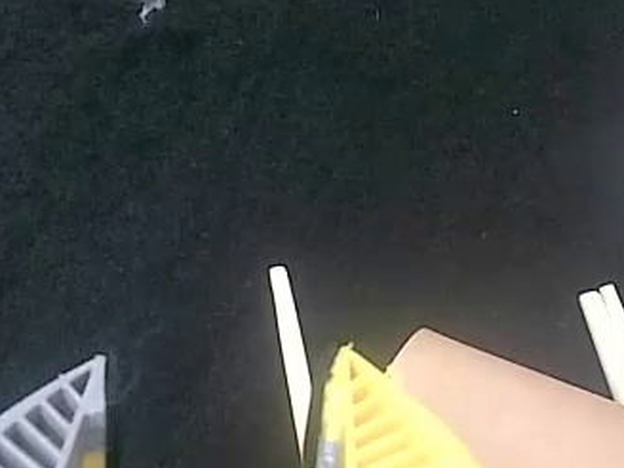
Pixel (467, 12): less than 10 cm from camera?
no

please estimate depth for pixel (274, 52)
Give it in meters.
0.250 m

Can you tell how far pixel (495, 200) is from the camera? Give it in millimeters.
244 mm

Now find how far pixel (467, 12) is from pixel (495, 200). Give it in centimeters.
5.9 cm

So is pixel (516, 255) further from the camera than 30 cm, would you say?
no

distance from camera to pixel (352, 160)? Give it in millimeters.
242 mm

